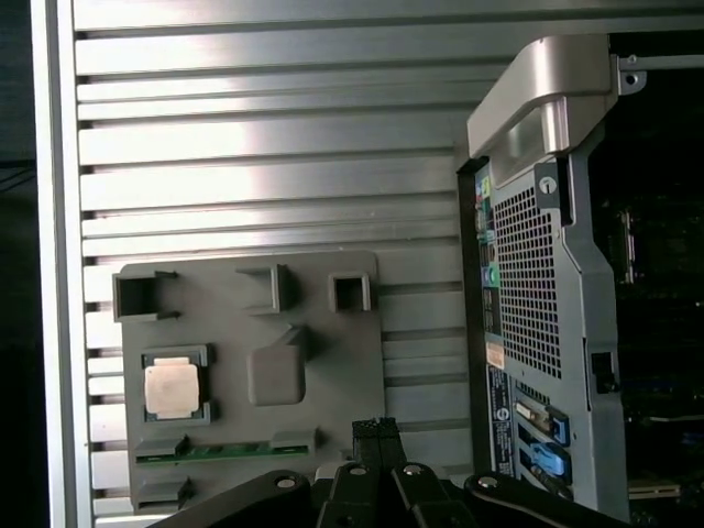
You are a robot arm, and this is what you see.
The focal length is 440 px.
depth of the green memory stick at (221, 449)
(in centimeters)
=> ~36 cm
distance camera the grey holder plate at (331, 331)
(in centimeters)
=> ~37 cm
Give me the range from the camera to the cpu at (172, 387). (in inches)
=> ~14 in
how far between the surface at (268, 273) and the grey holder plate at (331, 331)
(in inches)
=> ~3 in
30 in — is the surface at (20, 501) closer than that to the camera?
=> no
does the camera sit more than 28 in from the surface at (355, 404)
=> no
